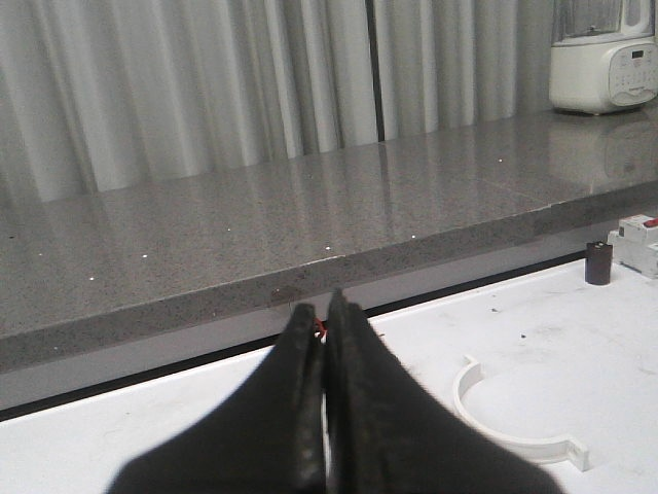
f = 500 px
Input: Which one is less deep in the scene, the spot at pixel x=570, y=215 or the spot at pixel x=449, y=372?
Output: spot at pixel x=449, y=372
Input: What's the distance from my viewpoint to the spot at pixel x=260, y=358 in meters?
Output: 0.603
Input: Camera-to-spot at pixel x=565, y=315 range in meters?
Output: 0.608
